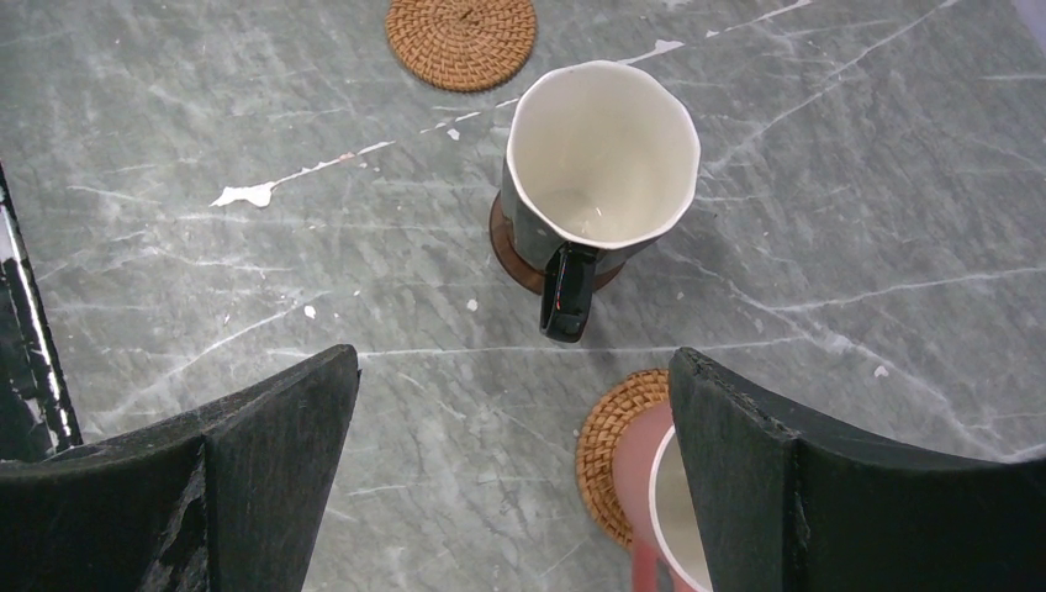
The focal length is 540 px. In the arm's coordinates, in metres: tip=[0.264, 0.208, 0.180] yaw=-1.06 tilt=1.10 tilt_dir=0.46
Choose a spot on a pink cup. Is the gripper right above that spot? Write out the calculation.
Pink cup: pixel (651, 487)
Spot straight below the gripper: (493, 389)
Offset right in the picture ~ 0.058 m
Offset up in the picture ~ -0.042 m
Picture right, in the arm's axes = (cos(yaw), sin(yaw)) = (cos(-1.06), sin(-1.06)) = (0.489, -0.872)
Picture up, in the arm's axes = (-sin(yaw), cos(yaw)) = (0.872, 0.489)
Move = offset right * picture right + offset up * picture up = 0.058 * (0.489, -0.872) + (-0.042) * (0.872, 0.489) = (-0.008, -0.071) m
Target = tip + move = (0.264, 0.208) + (-0.008, -0.071) = (0.256, 0.137) m
Length of the move = sqrt((-0.008)**2 + (-0.071)**2) = 0.071 m
Lined up (within 0.02 m)? 0.071 >= 0.02, so no
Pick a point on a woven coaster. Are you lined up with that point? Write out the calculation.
Woven coaster: pixel (459, 40)
Spot straight below the gripper: (493, 389)
Offset right in the picture ~ -0.027 m
Offset up in the picture ~ 0.227 m
Picture right, in the arm's axes = (cos(yaw), sin(yaw)) = (cos(-1.06), sin(-1.06)) = (0.489, -0.872)
Picture up, in the arm's axes = (-sin(yaw), cos(yaw)) = (0.872, 0.489)
Move = offset right * picture right + offset up * picture up = -0.027 * (0.489, -0.872) + 0.227 * (0.872, 0.489) = (0.185, 0.135) m
Target = tip + move = (0.264, 0.208) + (0.185, 0.135) = (0.449, 0.343) m
Length of the move = sqrt(0.185**2 + 0.135**2) = 0.229 m
Lined up (within 0.02 m)? 0.229 >= 0.02, so no
